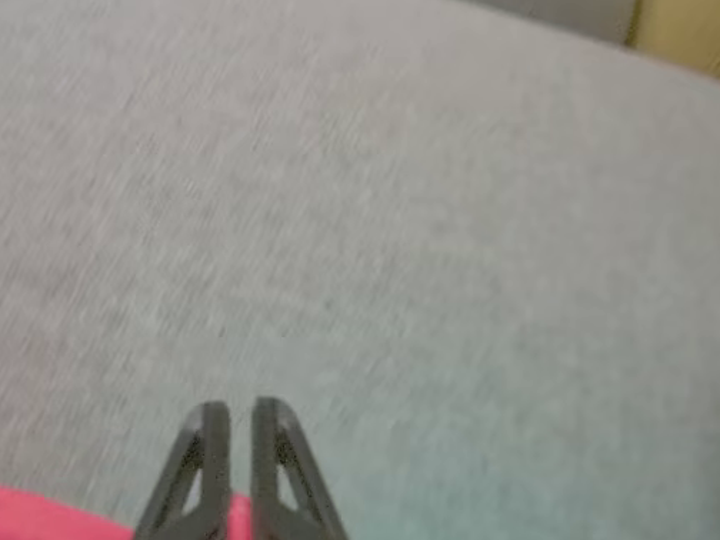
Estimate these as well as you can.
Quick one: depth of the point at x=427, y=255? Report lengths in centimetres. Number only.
18.3
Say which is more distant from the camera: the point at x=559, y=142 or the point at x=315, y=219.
point at x=559, y=142
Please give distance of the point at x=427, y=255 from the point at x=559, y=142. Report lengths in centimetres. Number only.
7.3
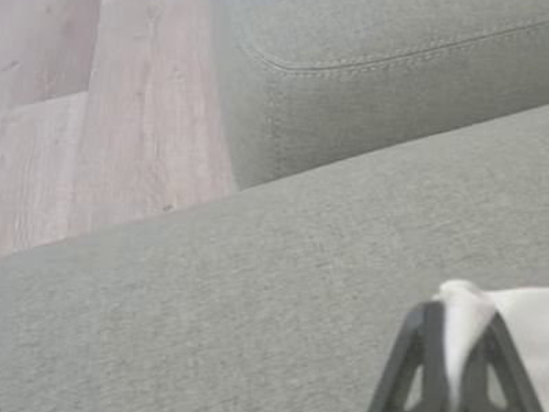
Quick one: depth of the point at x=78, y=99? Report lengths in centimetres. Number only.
119.5
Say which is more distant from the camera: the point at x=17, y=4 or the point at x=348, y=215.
point at x=17, y=4
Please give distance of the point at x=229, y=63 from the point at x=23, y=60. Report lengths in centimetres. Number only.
88.5
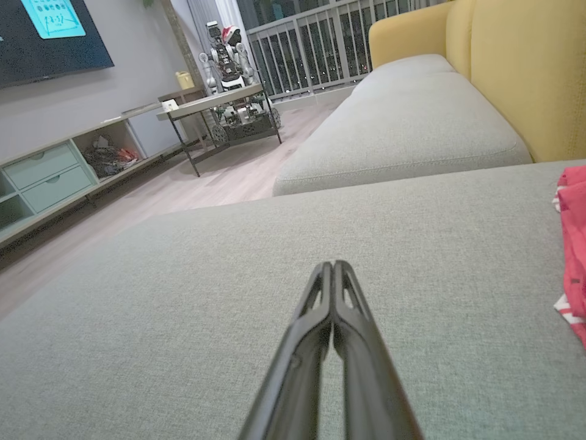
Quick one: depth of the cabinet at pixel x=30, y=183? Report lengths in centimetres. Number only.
190.1
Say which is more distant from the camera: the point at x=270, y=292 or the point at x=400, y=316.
point at x=270, y=292
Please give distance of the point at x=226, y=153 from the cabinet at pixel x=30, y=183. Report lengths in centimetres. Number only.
135.5
